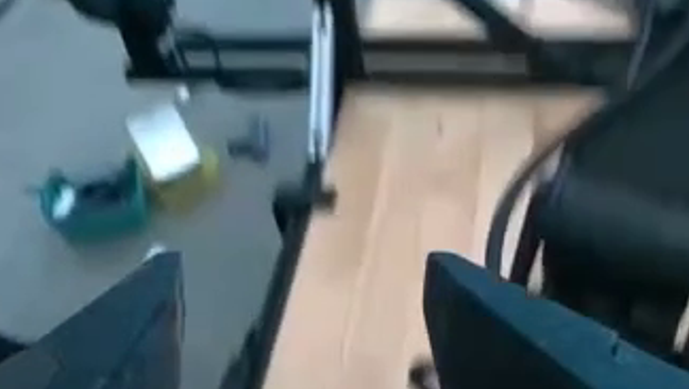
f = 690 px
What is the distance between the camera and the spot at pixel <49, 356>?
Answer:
About 67 mm
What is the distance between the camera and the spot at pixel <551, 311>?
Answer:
About 89 mm
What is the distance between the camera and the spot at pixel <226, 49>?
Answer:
About 833 mm
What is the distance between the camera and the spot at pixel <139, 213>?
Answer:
About 1719 mm
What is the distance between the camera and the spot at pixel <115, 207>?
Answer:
About 1684 mm
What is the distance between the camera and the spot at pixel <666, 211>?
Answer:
About 298 mm
